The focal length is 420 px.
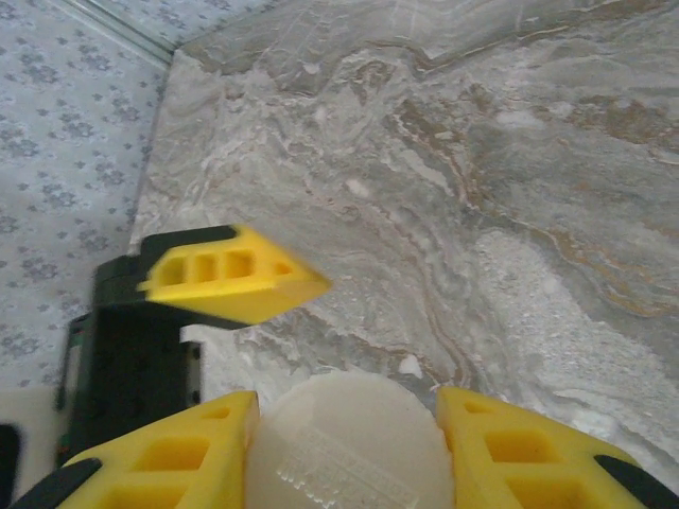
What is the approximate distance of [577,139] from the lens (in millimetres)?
303

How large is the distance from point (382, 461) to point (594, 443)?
1.46 inches

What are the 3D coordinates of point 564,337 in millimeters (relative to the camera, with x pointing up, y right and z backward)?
(-57, 155, -285)

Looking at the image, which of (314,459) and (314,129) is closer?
(314,459)

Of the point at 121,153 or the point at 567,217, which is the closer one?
the point at 567,217

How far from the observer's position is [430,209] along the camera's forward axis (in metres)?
0.365

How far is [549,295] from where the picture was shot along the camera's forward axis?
0.295 meters

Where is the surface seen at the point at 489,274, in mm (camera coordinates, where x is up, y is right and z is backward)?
(-15, 116, -323)

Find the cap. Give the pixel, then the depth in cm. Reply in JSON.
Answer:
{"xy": [345, 452], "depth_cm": 8.1}

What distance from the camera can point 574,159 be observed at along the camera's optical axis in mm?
302

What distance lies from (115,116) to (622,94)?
721mm

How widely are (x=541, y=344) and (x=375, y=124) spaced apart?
0.841ft

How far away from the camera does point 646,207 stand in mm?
271

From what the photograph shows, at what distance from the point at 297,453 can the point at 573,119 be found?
32.3 cm

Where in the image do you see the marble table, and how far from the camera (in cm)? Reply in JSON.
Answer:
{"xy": [510, 212], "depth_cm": 32.3}

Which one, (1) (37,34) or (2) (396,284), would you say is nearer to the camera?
(2) (396,284)

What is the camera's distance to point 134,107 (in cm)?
72.1

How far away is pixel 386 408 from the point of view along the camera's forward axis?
8.6cm

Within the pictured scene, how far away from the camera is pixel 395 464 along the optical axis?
80 millimetres
